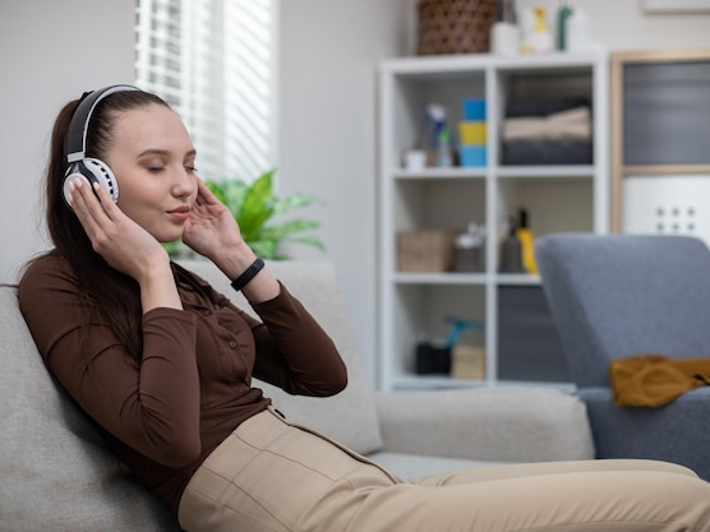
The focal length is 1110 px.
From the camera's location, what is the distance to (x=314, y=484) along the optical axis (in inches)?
57.7

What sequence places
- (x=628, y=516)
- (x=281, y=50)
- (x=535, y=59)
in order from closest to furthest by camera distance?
(x=628, y=516)
(x=281, y=50)
(x=535, y=59)

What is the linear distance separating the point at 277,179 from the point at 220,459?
6.95 ft

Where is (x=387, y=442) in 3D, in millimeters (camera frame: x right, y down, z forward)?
(71, 382, 2415)

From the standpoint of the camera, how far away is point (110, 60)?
240 cm

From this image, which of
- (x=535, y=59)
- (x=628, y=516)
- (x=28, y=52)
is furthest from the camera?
(x=535, y=59)

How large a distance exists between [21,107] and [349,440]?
0.91 metres

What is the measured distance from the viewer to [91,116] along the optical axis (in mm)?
1555

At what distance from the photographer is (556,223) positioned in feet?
15.3

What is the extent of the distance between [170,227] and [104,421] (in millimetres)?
313

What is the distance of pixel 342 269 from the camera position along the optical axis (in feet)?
13.3

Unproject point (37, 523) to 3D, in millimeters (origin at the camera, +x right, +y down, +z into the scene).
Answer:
(-410, 333, 1444)

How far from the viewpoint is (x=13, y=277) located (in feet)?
6.83

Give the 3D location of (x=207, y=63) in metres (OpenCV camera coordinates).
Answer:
(-0.46, -0.64, 3.51)

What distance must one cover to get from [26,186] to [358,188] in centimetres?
224

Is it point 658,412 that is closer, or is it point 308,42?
point 658,412

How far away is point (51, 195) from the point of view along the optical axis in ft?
5.25

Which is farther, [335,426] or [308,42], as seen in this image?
[308,42]

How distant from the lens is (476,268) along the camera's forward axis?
4441 mm

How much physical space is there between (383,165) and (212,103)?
104 centimetres

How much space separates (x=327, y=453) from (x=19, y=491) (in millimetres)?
409

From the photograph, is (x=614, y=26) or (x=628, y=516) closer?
(x=628, y=516)

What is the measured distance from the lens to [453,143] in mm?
4789
